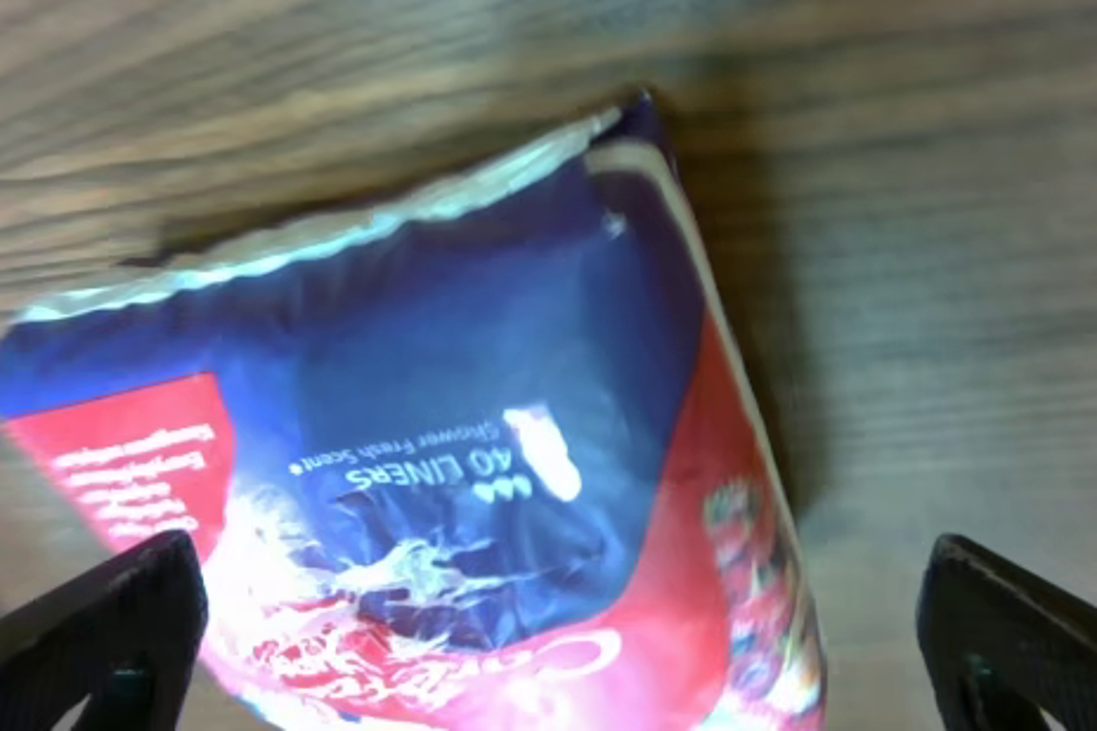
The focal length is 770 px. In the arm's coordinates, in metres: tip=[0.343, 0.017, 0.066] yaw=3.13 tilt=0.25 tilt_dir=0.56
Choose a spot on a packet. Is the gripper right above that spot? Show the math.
Packet: at (412, 396)
Spot straight below the gripper: (582, 477)
Offset right in the picture ≈ -0.026 m
Offset up in the picture ≈ 0.010 m
Picture right, in the arm's axes = (cos(yaw), sin(yaw)) = (cos(3.13), sin(3.13)) = (-1.000, 0.012)
Picture up, in the arm's axes = (-sin(yaw), cos(yaw)) = (-0.012, -1.000)
Move = offset right × picture right + offset up × picture up = -0.026 × (-1.000, 0.012) + 0.010 × (-0.012, -1.000) = (0.026, -0.010) m
Target = tip + move = (0.343, 0.017) + (0.026, -0.010) = (0.369, 0.007) m
Length of the move = √(0.026² + (-0.010)²) = 0.028 m
Lined up (within 0.02 m)? 0.028 ≥ 0.02, so no
